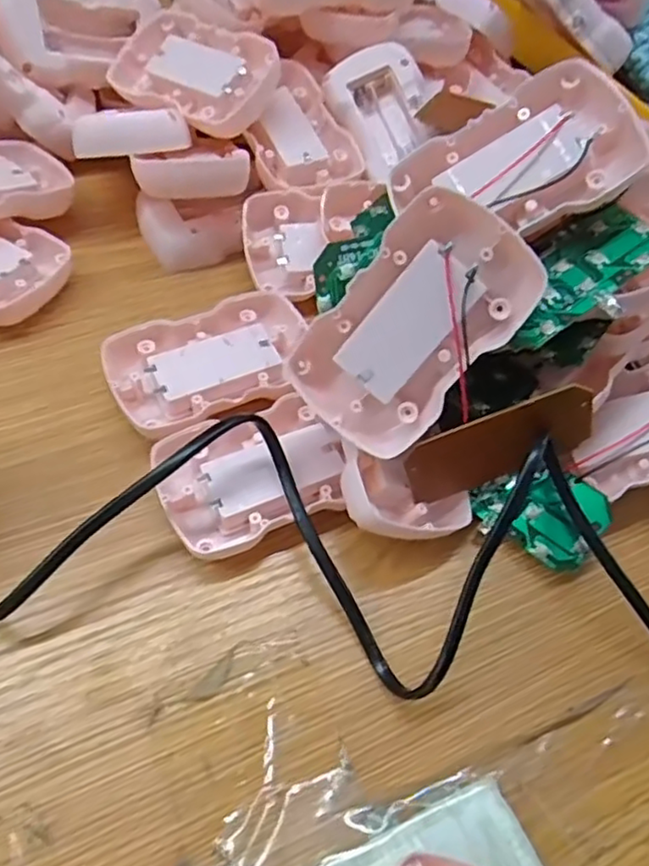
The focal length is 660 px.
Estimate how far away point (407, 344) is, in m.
0.221
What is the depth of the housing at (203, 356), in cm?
29.0
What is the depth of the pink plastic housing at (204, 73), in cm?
34.3
